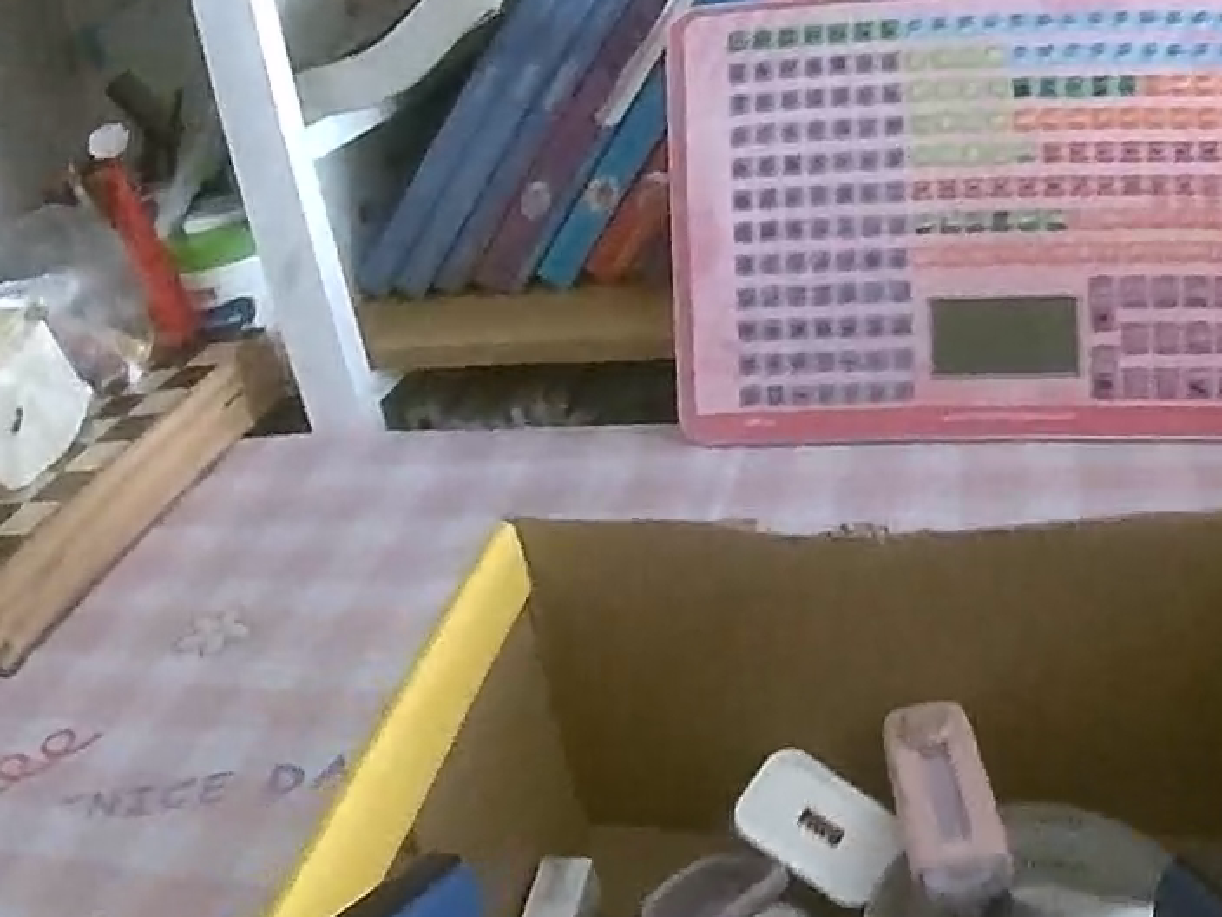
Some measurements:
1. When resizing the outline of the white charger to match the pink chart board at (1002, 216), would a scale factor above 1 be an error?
No.
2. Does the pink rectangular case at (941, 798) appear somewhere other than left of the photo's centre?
Yes.
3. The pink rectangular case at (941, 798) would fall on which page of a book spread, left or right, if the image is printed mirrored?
Left.
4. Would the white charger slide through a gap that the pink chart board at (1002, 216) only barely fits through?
Yes.
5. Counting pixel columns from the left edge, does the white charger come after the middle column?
Yes.
